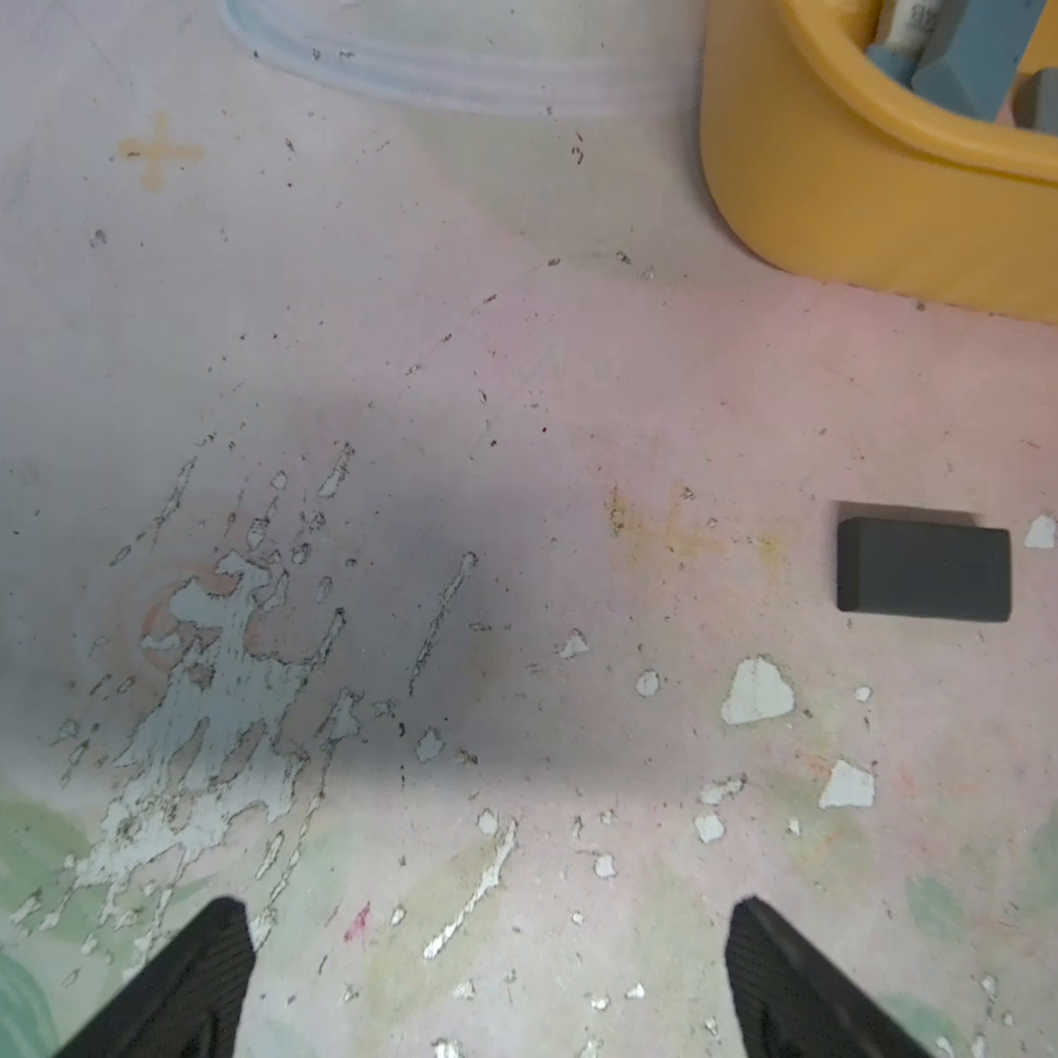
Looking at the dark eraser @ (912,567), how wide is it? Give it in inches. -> ~1.0 inches
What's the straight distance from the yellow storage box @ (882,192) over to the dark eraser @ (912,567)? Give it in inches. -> ~3.6 inches
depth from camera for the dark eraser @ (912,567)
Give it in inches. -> ~6.5 inches
